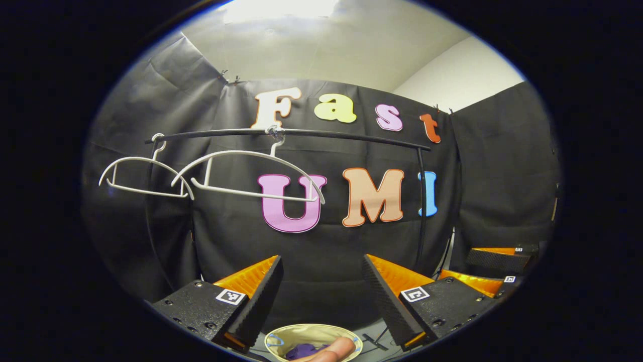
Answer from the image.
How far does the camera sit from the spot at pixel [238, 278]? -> Somewhere near 3.5 in.
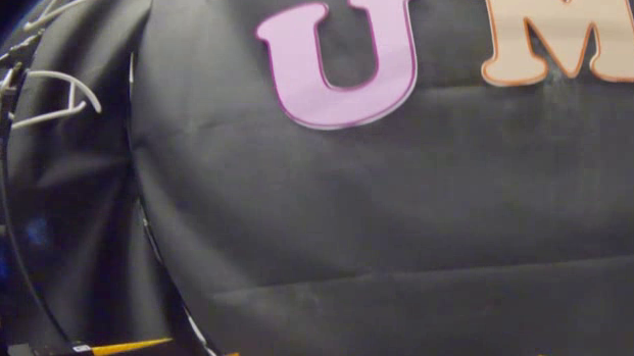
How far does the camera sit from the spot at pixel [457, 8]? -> Somewhere near 17.8 in.
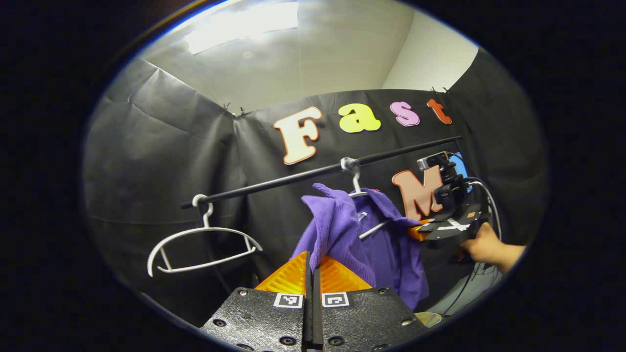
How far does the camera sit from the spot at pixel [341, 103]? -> Somewhere near 32.1 in.
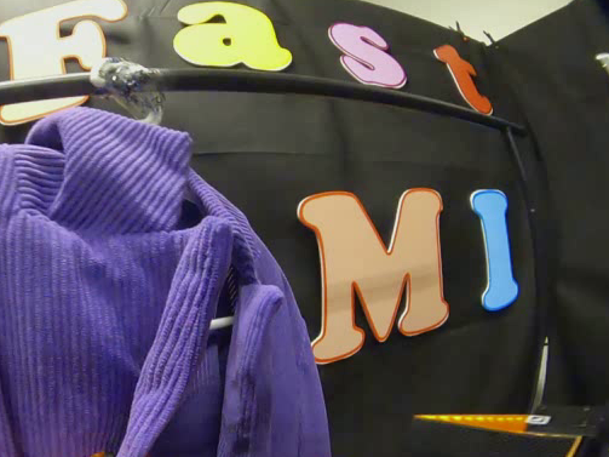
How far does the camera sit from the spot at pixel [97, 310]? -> Somewhere near 4.2 in.
